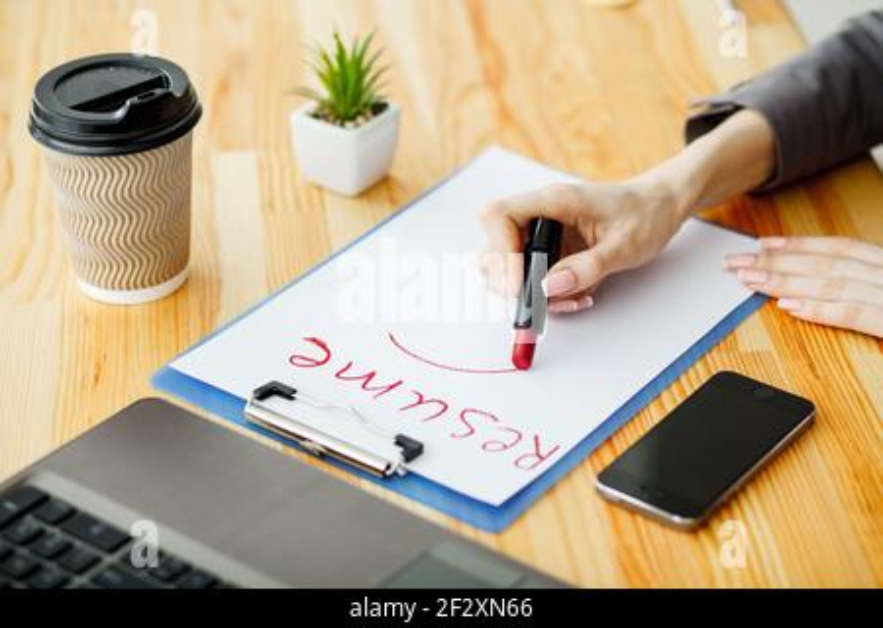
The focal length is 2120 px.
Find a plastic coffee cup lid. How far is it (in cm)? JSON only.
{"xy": [112, 104], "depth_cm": 115.2}
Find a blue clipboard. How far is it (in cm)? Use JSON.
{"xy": [428, 487], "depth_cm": 107.4}
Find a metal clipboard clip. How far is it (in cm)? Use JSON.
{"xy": [328, 440], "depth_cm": 108.8}
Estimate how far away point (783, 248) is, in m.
1.264
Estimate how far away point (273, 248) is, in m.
1.265
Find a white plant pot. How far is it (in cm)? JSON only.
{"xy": [344, 150], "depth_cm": 130.3}
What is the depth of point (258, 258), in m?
1.255
